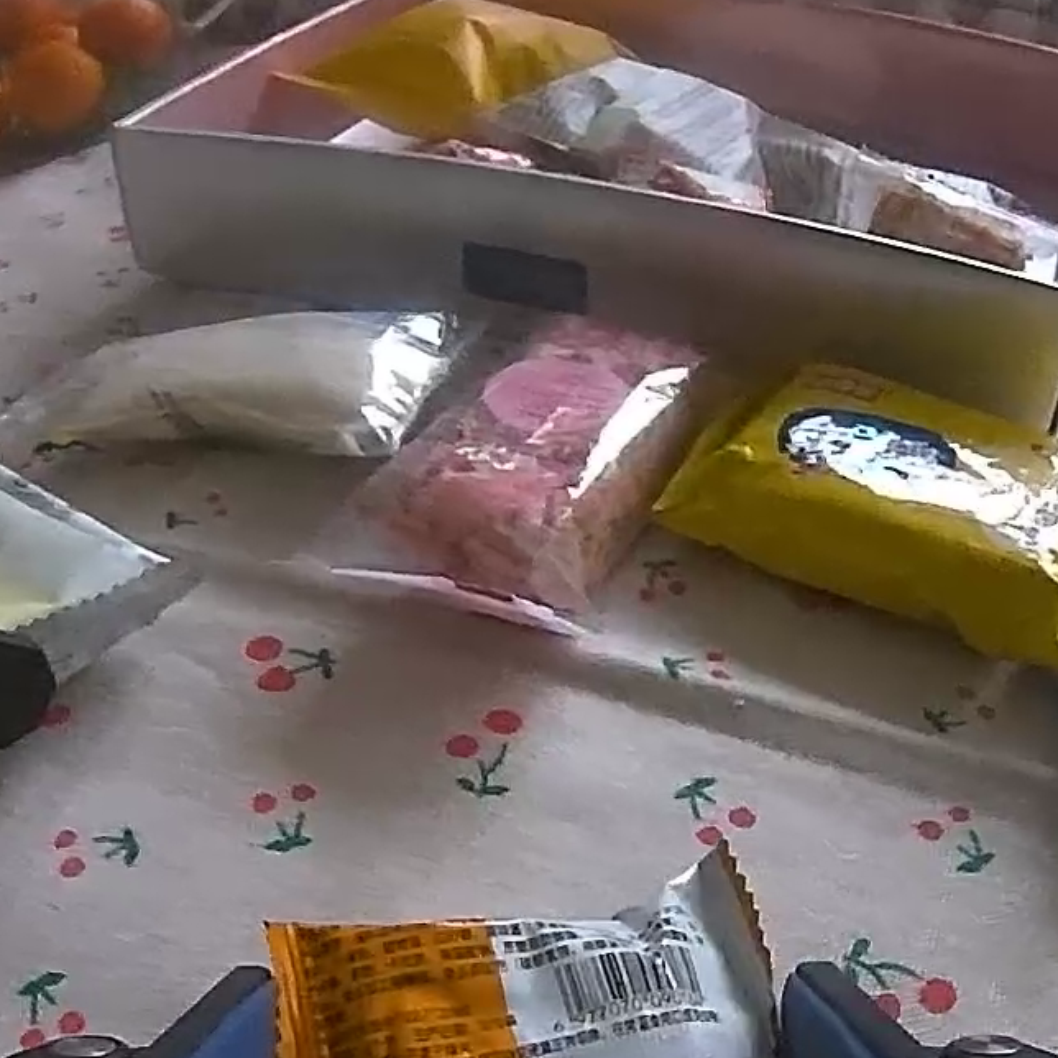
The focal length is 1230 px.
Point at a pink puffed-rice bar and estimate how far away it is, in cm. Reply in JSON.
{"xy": [528, 492], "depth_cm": 20.3}
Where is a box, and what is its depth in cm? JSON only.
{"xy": [235, 179], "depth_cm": 28.6}
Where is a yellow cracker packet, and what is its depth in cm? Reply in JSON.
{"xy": [874, 492], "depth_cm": 21.1}
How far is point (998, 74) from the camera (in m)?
0.35
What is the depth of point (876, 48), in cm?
36.7
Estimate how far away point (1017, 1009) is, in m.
0.16
